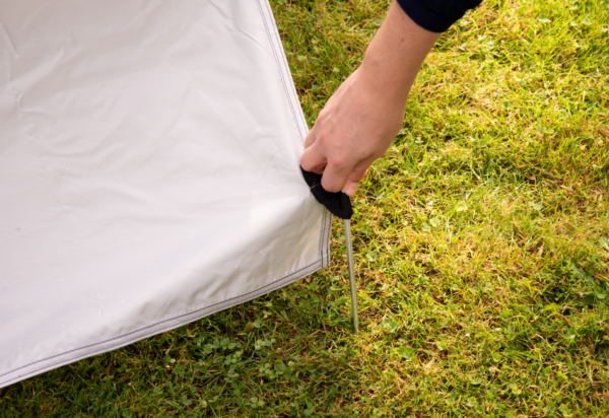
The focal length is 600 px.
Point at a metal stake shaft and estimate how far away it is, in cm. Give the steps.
Position in the image: (351, 275)
Edge pixels: (346, 219), (356, 332)
Span in pixels = sqrt((356 - 346)**2 + (332 - 219)**2) = 113 px
True span ~ 12.0 cm
Distance from the camera = focal length * true span / span in pixels = 600 * 12.0 / 113 = 63.7 cm
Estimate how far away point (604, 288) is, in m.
0.731
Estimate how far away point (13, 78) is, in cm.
65.5
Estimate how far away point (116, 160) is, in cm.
62.4
